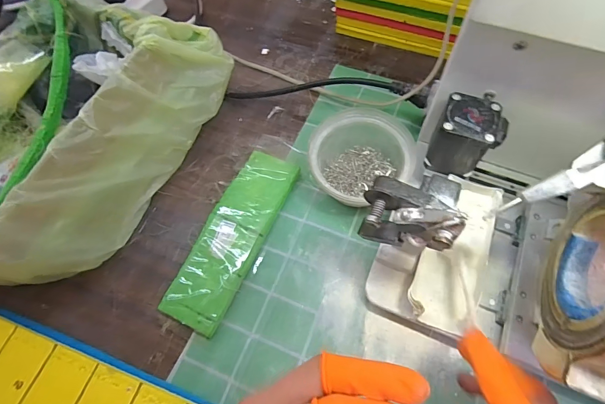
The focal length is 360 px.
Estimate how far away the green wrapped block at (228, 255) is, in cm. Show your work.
Opposite edges: (277, 157), (183, 324)
True size ≈ 18.5 cm
Size in the image = √((277 − 183)² + (324 − 157)²) = 192 px
Depth = focal length × true size ÷ size in the image = 360 × 18.5 ÷ 192 = 34.7 cm
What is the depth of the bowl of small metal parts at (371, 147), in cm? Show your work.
Opposite edges: (307, 157), (418, 157)
True size ≈ 11.0 cm
Size in the image = 418 − 307 = 111 px
Depth = focal length × true size ÷ size in the image = 360 × 11.0 ÷ 111 = 35.7 cm
